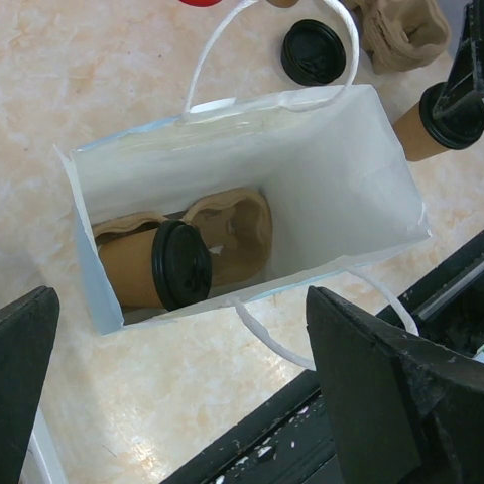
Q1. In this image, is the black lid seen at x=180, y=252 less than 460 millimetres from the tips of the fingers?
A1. yes

